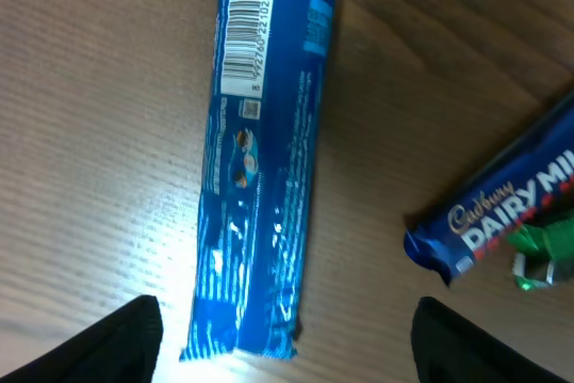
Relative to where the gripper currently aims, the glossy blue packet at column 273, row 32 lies 0.3 cm to the left and 6.9 cm up.
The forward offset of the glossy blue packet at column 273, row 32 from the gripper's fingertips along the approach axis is 7.0 cm.
